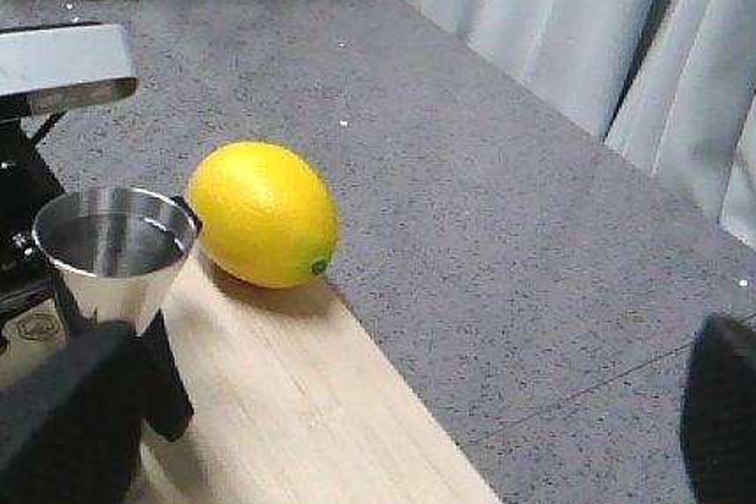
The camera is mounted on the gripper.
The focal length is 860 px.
Which sits further from the lens, the cup or the lemon? The lemon is the farther one.
Is the cup small enough across to fit a 3.1 cm opening? Yes or no? no
